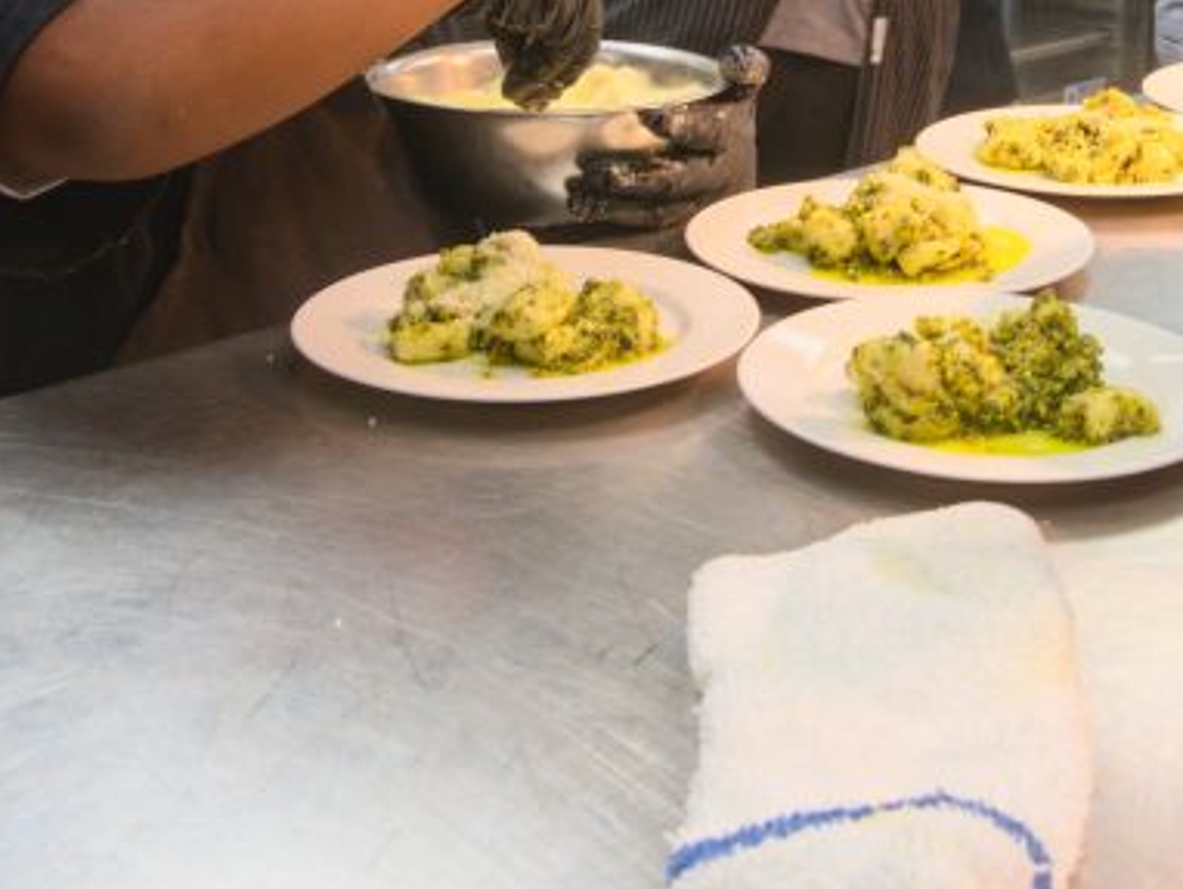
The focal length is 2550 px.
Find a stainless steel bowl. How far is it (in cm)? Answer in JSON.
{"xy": [515, 137], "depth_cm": 153.7}
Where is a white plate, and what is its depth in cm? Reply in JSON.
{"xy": [837, 422], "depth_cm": 128.4}
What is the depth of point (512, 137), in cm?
153.7
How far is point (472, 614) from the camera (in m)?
1.133
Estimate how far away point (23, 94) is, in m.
1.377
